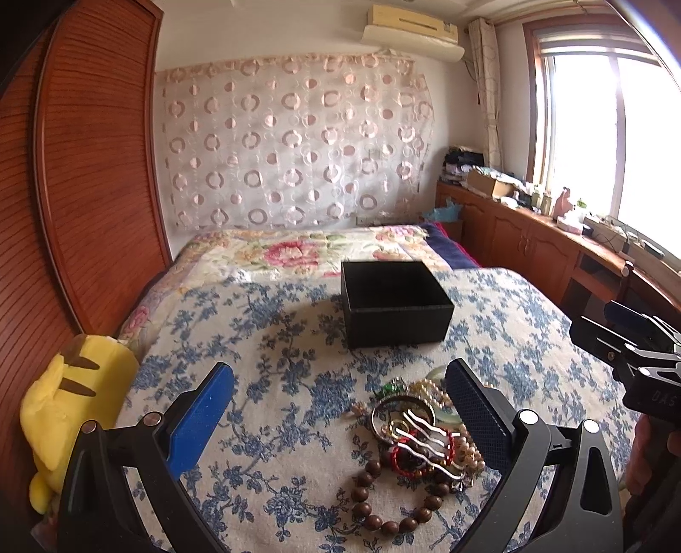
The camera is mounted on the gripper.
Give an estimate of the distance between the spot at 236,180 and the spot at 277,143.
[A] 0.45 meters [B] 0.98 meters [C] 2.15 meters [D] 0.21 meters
A
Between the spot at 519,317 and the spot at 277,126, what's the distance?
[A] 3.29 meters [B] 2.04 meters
B
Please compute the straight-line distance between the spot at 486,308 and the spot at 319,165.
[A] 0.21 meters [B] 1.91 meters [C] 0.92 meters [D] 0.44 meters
B
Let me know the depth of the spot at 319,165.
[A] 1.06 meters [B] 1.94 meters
B
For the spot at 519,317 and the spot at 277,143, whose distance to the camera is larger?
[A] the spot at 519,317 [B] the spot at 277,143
B
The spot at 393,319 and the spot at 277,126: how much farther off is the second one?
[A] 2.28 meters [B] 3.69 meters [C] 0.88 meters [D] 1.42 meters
D
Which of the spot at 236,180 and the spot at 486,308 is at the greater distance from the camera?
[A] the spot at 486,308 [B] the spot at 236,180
B
